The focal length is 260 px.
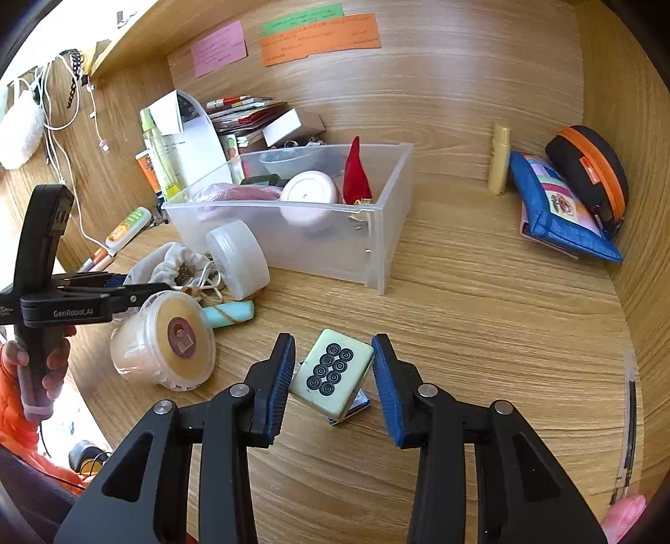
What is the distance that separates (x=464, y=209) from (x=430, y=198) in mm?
49

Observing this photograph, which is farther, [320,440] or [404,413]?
[320,440]

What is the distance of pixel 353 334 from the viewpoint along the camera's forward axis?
0.183 m

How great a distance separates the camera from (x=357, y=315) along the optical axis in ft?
0.639

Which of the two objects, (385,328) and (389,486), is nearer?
(389,486)

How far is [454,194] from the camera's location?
12.30 inches

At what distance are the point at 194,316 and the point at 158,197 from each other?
1.475ft

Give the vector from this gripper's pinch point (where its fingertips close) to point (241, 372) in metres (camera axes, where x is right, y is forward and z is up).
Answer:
(-0.065, 0.041, -0.031)

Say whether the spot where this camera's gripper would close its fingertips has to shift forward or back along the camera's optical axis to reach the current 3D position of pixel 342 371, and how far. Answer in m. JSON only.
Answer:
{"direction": "back", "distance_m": 0.029}

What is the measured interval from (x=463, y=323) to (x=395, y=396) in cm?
12.4

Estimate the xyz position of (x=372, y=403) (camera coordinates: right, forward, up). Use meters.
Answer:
(0.025, 0.143, -0.076)

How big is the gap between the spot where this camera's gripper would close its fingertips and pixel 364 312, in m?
0.071

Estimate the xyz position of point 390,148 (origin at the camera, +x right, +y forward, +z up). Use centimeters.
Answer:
(6.8, 26.4, 14.8)

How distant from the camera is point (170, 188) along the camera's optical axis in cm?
40.0

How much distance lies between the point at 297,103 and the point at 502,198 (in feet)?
1.196

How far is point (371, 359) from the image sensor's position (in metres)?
0.105

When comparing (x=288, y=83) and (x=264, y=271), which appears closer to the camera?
(x=264, y=271)

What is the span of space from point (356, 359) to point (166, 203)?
28.5 cm

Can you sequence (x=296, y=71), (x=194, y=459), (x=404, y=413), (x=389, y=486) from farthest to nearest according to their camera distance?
(x=296, y=71) → (x=194, y=459) → (x=389, y=486) → (x=404, y=413)

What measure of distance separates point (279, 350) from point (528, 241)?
0.920ft

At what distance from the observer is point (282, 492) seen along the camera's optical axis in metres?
0.106

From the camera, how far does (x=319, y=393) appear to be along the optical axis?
9.5cm

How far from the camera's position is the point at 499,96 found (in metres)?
0.239

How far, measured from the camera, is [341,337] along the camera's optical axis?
11.1 centimetres

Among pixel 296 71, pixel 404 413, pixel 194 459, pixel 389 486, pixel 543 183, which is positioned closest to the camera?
pixel 404 413

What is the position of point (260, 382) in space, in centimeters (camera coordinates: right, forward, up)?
(-2.5, 8.3, -3.6)

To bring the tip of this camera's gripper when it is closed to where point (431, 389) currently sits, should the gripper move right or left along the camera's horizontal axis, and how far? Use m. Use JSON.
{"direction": "right", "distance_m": 0.032}
